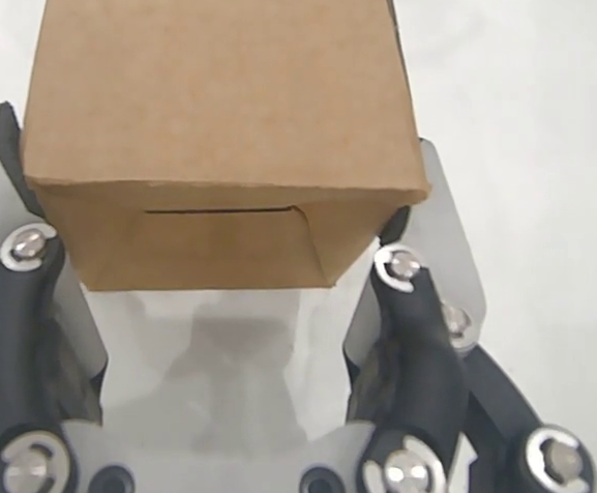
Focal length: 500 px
<question>Determine whether the carton at (222, 74) is positioned at a distance of less than 20 cm from the camera. True or false?</question>
<answer>true</answer>
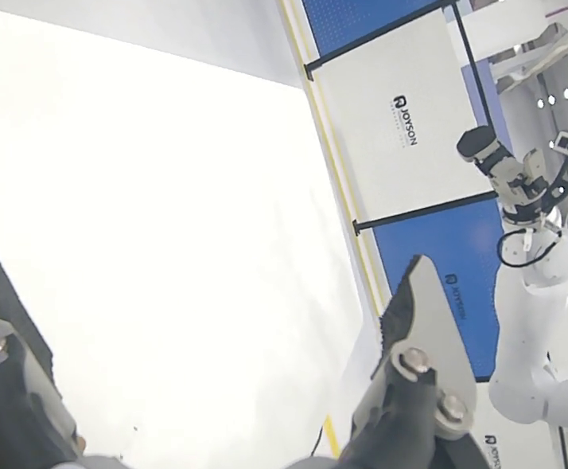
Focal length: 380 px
<question>Determine whether the spot at (184, 310) is positioned at a distance of less than 63 cm from the camera. True or false?</question>
<answer>true</answer>
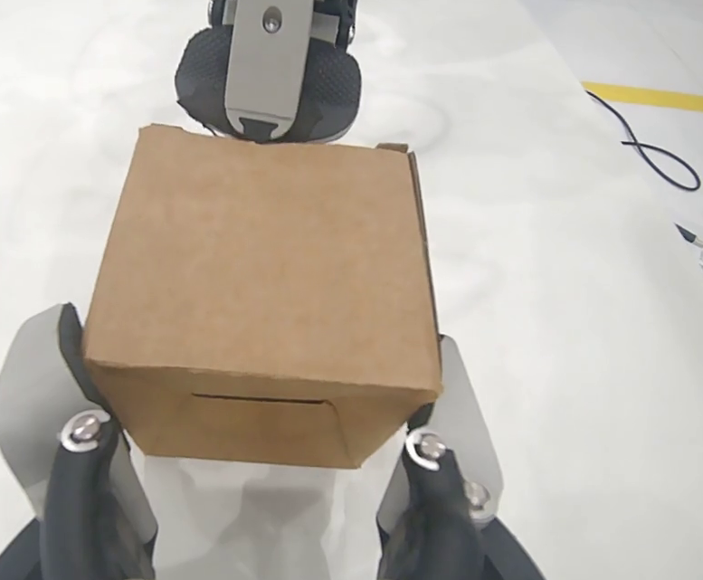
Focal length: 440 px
<question>Determine whether the spot at (5, 32) is positioned at a distance of less than 20 cm from the camera. True or false?</question>
<answer>false</answer>
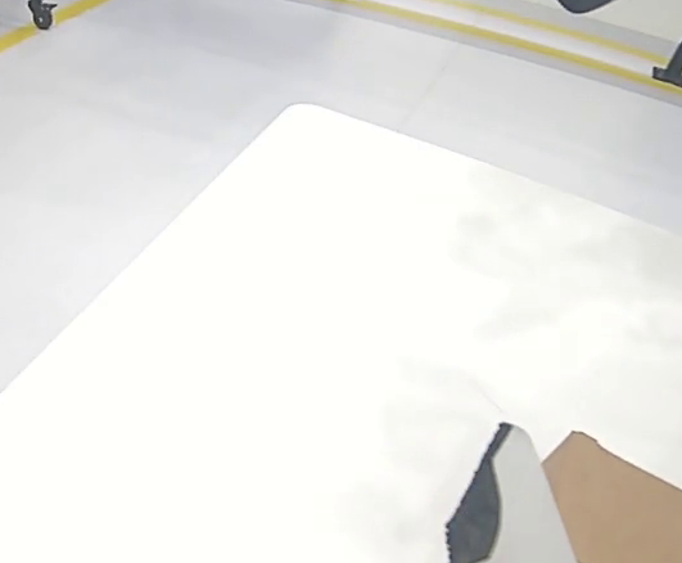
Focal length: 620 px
<question>Determine whether the spot at (385, 48) is positioned at a distance of less than 420 cm from the camera. True or false?</question>
<answer>true</answer>
